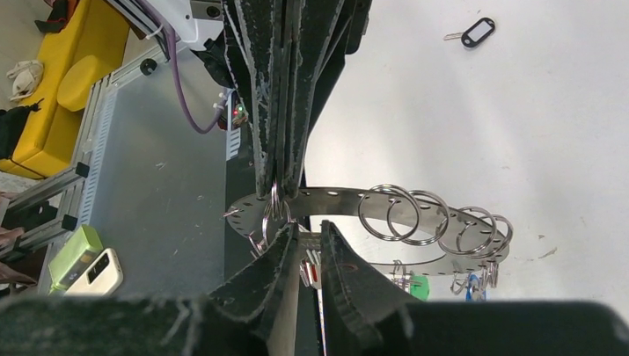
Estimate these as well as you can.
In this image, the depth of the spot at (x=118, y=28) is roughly 278 cm.
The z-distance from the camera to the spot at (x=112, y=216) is 69 cm.
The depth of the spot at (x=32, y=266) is 82 cm.
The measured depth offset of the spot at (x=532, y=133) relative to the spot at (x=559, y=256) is 6 cm.
